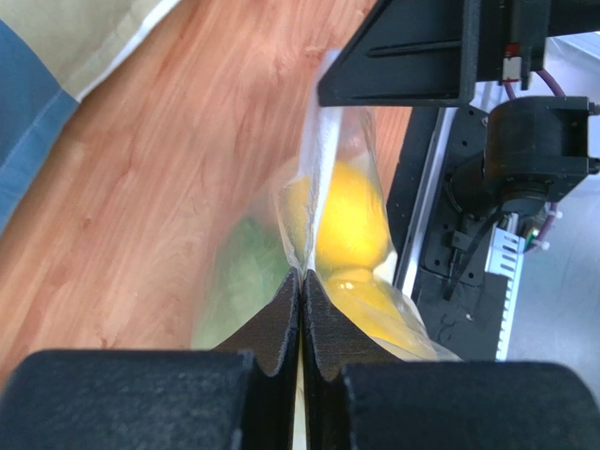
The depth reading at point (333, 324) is 4 inches.
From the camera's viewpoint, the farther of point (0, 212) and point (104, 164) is point (104, 164).
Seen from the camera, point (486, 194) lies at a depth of 15 inches.
